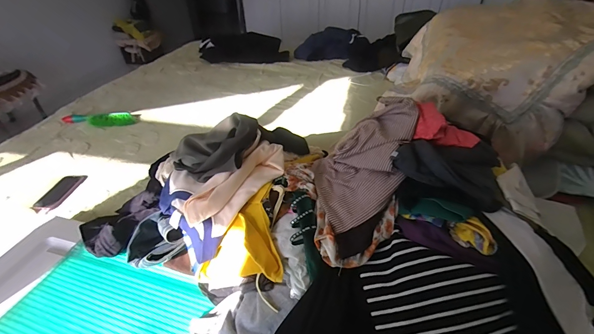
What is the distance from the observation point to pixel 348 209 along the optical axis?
539mm

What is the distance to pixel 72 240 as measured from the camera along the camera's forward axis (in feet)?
2.464

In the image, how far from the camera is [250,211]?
567 mm

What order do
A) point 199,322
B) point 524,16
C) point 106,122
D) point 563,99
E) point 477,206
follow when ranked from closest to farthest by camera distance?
point 477,206, point 199,322, point 563,99, point 524,16, point 106,122

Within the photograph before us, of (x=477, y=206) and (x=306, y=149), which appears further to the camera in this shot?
(x=306, y=149)

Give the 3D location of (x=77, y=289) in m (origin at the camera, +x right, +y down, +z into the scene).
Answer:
(-0.437, 0.245, 0.599)

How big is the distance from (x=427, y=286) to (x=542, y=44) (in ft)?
1.935

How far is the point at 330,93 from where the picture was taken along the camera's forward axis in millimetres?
1379

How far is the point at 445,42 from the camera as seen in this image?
0.819 metres

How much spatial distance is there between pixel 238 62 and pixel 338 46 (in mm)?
574

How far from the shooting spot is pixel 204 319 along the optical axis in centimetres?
54.8

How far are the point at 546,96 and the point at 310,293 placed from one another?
0.647 m

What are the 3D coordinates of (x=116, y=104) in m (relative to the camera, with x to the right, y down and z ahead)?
(-0.807, -0.279, 1.340)

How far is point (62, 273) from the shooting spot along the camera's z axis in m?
0.631

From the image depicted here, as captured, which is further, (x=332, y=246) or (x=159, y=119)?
(x=159, y=119)

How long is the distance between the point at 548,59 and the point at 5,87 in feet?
7.456

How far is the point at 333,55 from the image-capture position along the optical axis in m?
1.690

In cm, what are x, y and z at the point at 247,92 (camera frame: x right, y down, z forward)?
(-24.5, -36.6, 147.6)

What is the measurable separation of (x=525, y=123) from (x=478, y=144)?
9.58 inches

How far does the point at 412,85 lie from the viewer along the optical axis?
995mm

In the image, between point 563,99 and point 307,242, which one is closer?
point 307,242

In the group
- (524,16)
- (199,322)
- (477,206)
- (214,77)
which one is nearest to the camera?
(477,206)

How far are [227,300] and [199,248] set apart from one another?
0.115 meters
